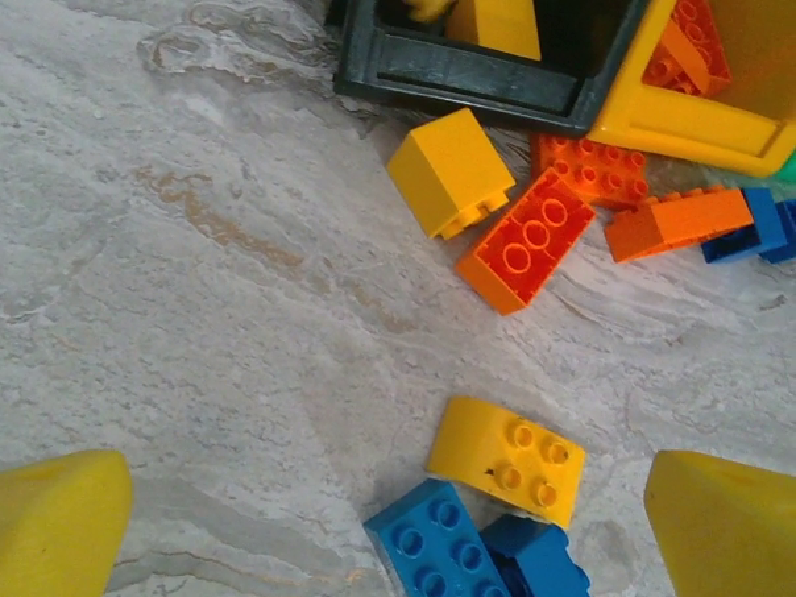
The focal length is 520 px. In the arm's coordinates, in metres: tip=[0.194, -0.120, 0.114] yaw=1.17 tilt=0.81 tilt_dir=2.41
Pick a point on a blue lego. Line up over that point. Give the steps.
Blue lego: pixel (438, 548)
Spot straight below the gripper: (294, 465)
Offset right in the image ≈ 0.048 m
Offset up in the image ≈ -0.028 m
Image right, in the arm's axes = (cos(yaw), sin(yaw)) = (cos(1.17), sin(1.17)) = (0.390, 0.921)
Image up, in the arm's axes = (-sin(yaw), cos(yaw)) = (-0.921, 0.390)
Move = offset right × image right + offset up × image up = 0.048 × (0.390, 0.921) + (-0.028) × (-0.921, 0.390) = (0.045, 0.033) m
Target = tip + move = (0.194, -0.120) + (0.045, 0.033) = (0.239, -0.087) m
Distance to move = √(0.045² + 0.033²) = 0.056 m
Lined up before the move (within 0.02 m)? 0.056 ≥ 0.02, so no
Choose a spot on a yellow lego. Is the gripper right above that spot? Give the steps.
Yellow lego: pixel (506, 459)
Spot straight below the gripper: (294, 465)
Offset right in the image ≈ 0.076 m
Offset up in the image ≈ 0.002 m
Image right, in the arm's axes = (cos(yaw), sin(yaw)) = (cos(1.17), sin(1.17)) = (0.390, 0.921)
Image up, in the arm's axes = (-sin(yaw), cos(yaw)) = (-0.921, 0.390)
Move = offset right × image right + offset up × image up = 0.076 × (0.390, 0.921) + 0.002 × (-0.921, 0.390) = (0.028, 0.071) m
Target = tip + move = (0.194, -0.120) + (0.028, 0.071) = (0.222, -0.049) m
Distance to move = √(0.028² + 0.071²) = 0.076 m
Lined up (within 0.02 m)? 0.076 ≥ 0.02, so no
